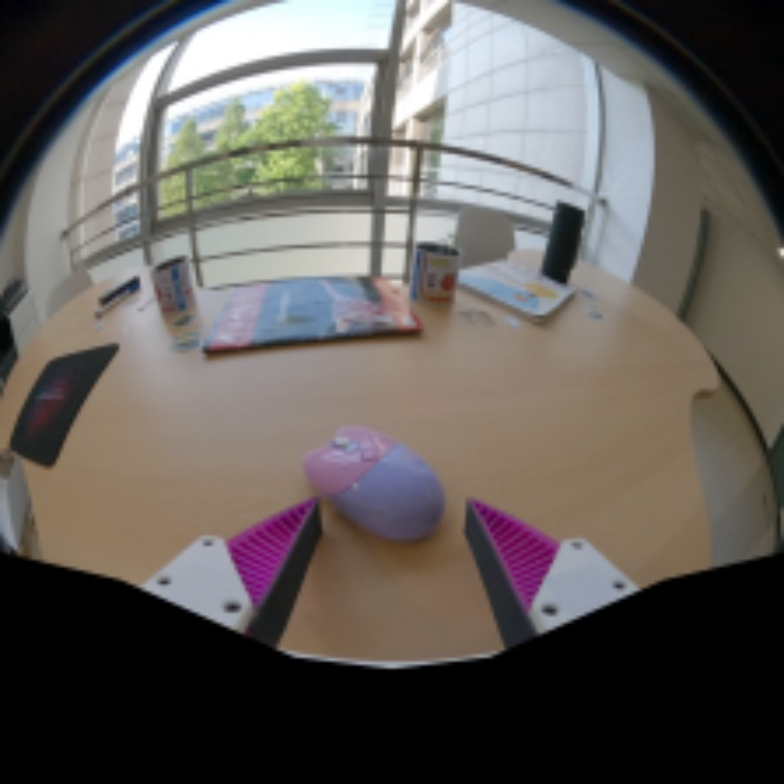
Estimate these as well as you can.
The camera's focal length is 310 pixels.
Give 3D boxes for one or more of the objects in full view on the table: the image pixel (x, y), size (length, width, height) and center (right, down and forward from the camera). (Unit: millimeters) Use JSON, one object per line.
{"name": "purple computer mouse", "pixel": [369, 477], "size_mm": [91, 58, 37], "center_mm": [-10, 64, 195]}

